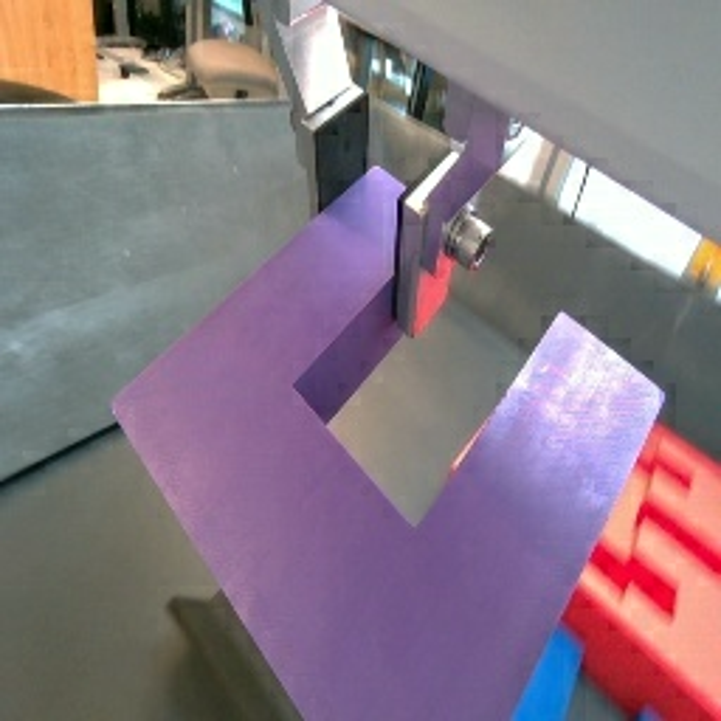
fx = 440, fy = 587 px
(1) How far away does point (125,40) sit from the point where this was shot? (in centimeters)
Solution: 269.9
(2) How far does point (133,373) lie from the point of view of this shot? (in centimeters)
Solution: 37.5
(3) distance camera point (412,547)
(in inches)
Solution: 3.7
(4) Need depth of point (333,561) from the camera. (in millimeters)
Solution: 94
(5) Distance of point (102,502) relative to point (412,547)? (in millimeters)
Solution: 304
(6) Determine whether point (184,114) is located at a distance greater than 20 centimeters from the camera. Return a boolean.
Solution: true
